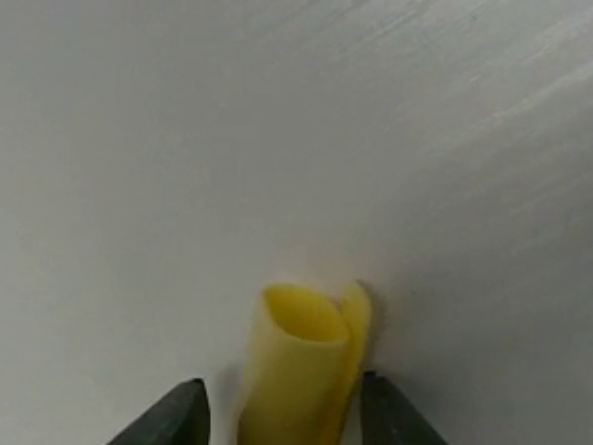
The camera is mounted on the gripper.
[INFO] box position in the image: not found
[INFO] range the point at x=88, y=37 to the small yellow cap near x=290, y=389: 7.5 centimetres
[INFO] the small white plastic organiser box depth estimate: small white plastic organiser box not visible
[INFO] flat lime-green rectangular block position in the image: not in the image
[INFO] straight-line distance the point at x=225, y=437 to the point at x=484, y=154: 7.7 centimetres
